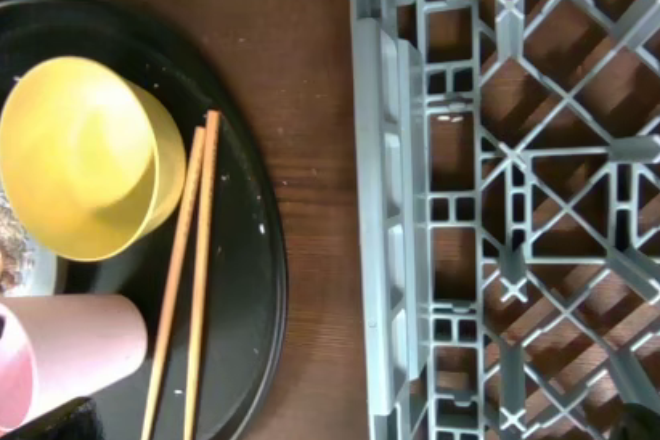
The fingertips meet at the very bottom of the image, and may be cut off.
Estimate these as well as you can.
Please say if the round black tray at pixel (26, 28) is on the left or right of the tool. left
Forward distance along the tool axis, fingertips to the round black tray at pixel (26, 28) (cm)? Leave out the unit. 31.6
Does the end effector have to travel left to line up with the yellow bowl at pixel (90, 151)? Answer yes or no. Yes.
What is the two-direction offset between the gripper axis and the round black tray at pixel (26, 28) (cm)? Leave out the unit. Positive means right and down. (-22.8, -5.5)
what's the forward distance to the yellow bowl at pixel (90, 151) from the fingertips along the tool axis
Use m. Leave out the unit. 0.275
